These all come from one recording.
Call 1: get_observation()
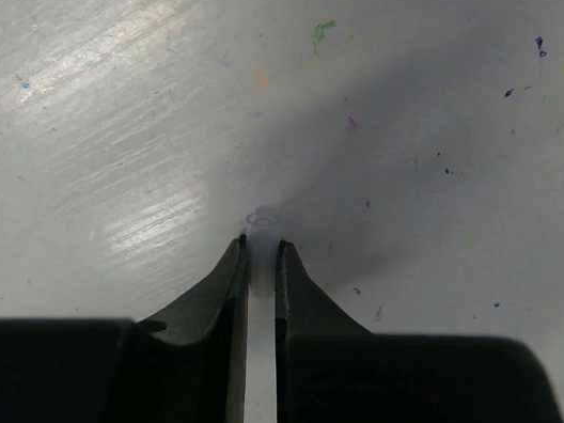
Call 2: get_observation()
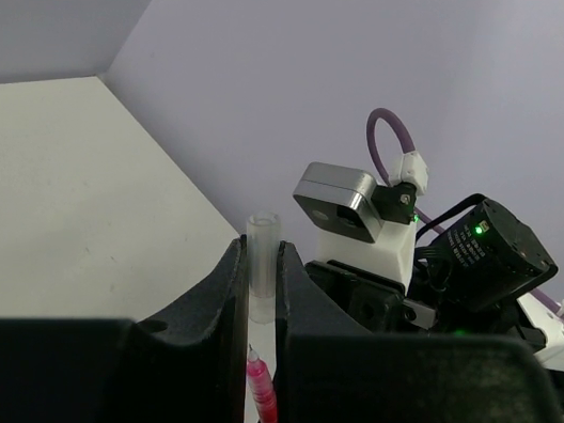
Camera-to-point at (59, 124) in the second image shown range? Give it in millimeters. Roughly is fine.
672
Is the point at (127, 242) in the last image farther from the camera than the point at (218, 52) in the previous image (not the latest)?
Yes.
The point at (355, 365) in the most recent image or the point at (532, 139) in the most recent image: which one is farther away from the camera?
point at (532, 139) in the most recent image
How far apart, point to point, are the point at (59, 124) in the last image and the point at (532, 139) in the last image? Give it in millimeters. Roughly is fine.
751
